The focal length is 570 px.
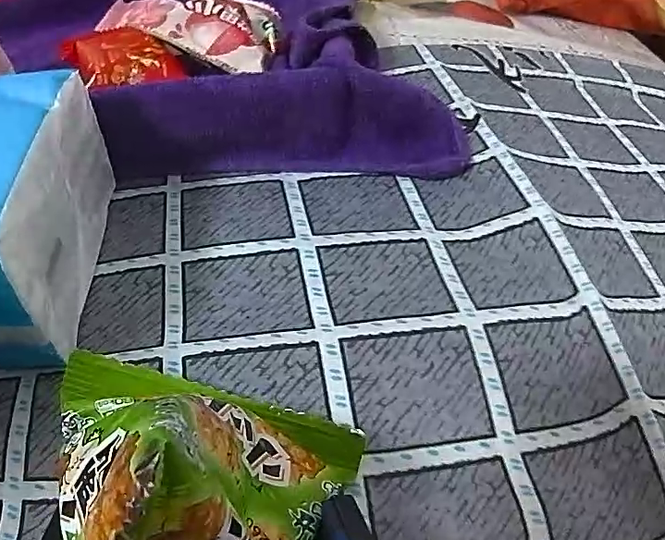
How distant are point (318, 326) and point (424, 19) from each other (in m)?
0.272

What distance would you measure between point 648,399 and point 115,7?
31.0 centimetres

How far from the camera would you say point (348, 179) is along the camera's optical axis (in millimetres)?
212

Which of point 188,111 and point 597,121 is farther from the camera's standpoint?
point 597,121

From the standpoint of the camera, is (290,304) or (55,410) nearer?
(55,410)

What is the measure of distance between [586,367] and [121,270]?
5.75 inches

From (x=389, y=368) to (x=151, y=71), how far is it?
17.2 cm

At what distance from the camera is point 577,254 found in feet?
0.609

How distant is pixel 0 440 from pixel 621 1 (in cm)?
50.3

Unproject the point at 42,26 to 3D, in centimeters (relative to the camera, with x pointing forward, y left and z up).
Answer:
(32.7, 18.4, 17.5)

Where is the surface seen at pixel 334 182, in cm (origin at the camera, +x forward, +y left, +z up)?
(21.0, -0.1, 3.2)

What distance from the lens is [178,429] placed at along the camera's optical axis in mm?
73

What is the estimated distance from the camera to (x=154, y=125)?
0.631 ft

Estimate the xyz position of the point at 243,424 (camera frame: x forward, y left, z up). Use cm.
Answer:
(9.5, 1.5, -2.7)

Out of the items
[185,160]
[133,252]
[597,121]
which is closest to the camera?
[133,252]

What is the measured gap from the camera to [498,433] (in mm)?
139

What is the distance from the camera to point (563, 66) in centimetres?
29.3

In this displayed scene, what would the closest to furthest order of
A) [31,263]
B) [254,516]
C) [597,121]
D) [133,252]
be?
[254,516] → [31,263] → [133,252] → [597,121]

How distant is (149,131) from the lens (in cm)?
19.4

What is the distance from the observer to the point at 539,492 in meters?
0.127

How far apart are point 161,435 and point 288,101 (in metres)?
0.149

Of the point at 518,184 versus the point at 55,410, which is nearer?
the point at 55,410

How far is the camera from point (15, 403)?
0.443 ft
